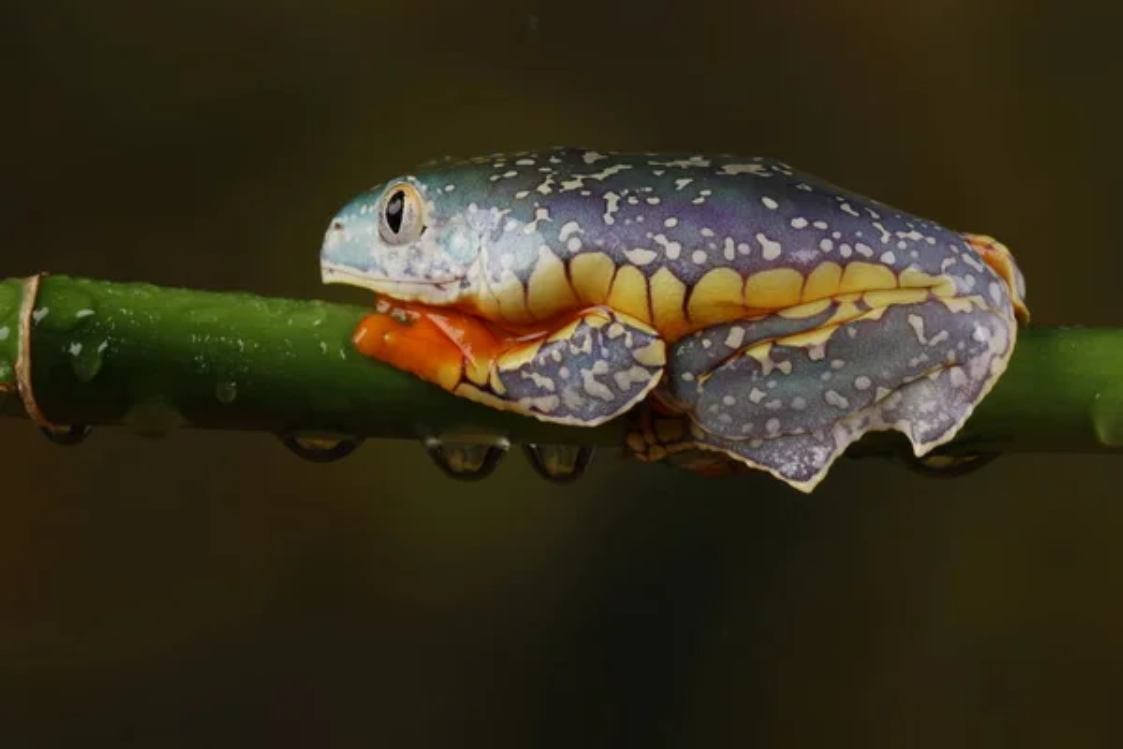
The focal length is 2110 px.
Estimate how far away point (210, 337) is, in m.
0.164
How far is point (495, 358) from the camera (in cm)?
17.2
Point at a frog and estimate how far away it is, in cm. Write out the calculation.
Pixel: (680, 304)
Edges: (320, 253), (1011, 349)
Apparent size = sqrt((1011 - 320)**2 + (349 - 253)**2) = 698 px
Physical size ~ 5.8 cm
Depth = focal length * physical size / apparent size = 2110 * 5.8 / 698 = 17.5 cm
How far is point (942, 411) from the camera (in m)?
0.173
